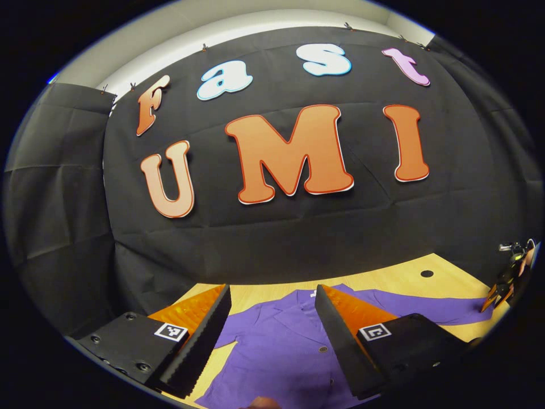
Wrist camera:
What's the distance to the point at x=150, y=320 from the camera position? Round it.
approximately 0.06m
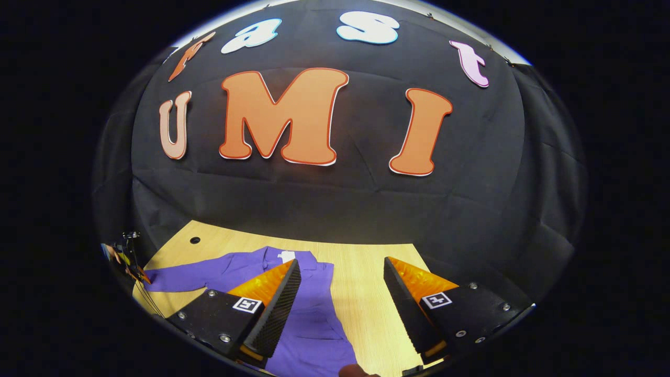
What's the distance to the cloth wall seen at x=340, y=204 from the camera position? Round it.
approximately 0.55m
